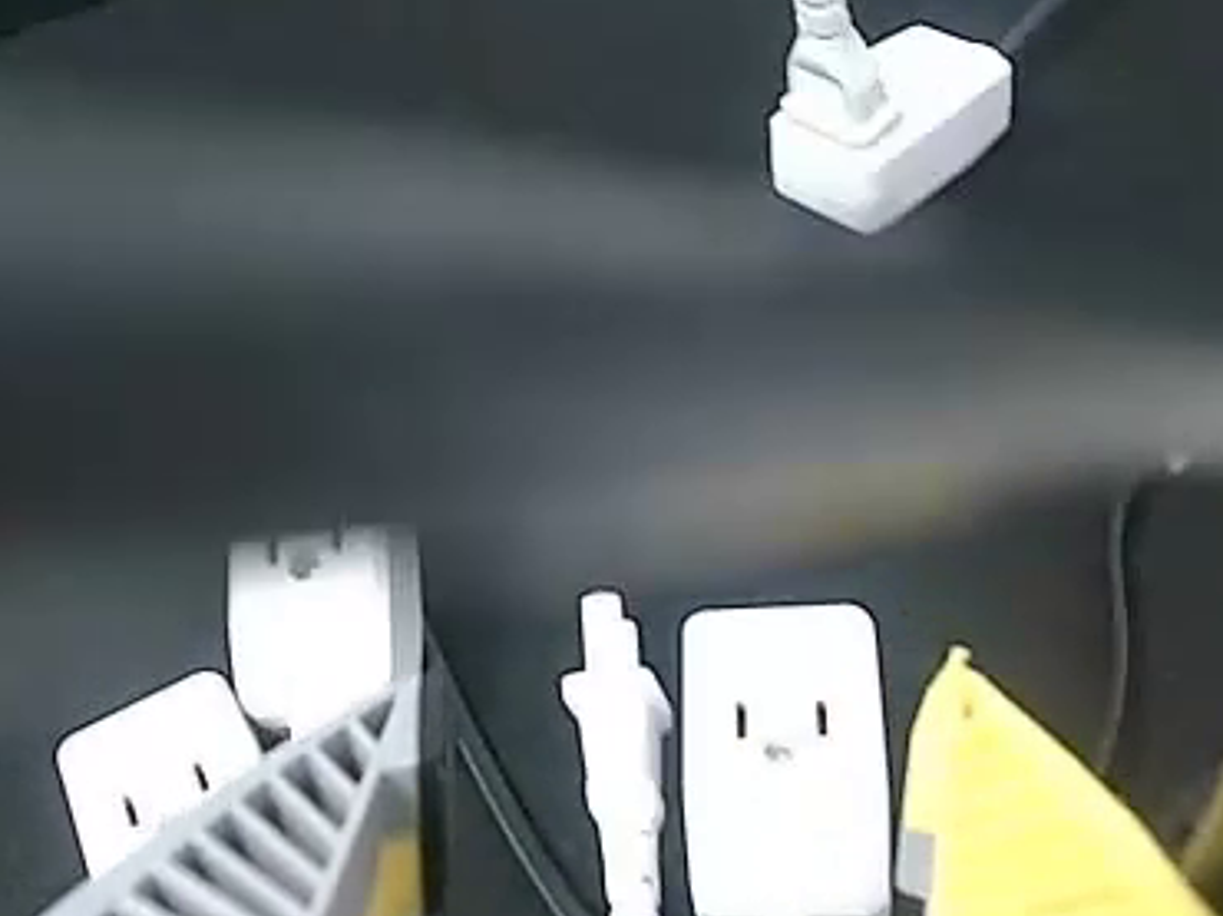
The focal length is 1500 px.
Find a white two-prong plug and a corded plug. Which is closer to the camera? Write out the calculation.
White two-prong plug: at (619, 742), depth ≈ 23.0 cm
Corded plug: at (814, 18), depth ≈ 28.6 cm
Depths: 23.0 < 28.6
Closer: white two-prong plug
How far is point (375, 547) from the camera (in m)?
0.263
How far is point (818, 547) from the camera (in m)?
0.268
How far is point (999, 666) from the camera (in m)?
0.247
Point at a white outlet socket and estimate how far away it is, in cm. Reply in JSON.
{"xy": [785, 762], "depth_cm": 22.1}
